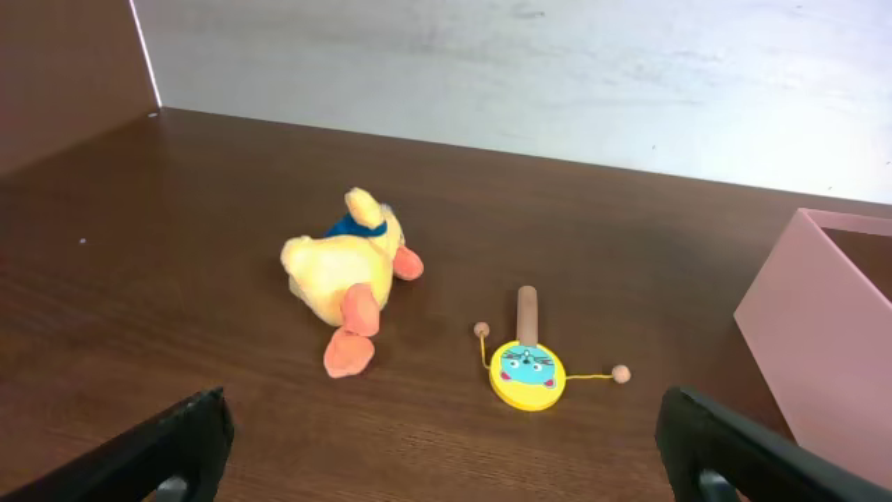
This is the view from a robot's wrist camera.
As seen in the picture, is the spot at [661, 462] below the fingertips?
Yep.
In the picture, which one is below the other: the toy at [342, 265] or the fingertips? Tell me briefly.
The fingertips appear below the toy at [342, 265] in the picture.
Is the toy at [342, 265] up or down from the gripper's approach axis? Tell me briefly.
Move down.
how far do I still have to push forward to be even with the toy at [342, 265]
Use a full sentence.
Along where the gripper points, the separation between its tips and the toy at [342, 265] is 199 millimetres.
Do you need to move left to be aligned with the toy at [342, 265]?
Yep.
